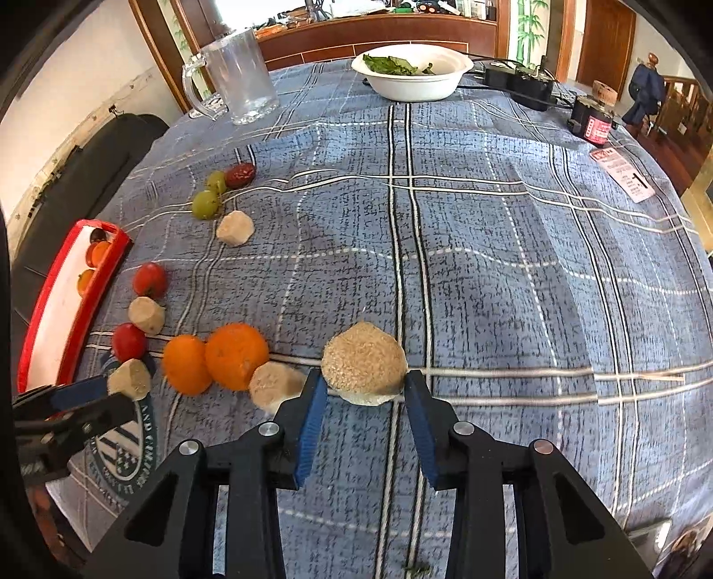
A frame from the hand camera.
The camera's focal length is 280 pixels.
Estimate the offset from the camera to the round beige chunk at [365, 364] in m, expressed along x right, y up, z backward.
(0.001, -0.023, -0.109)

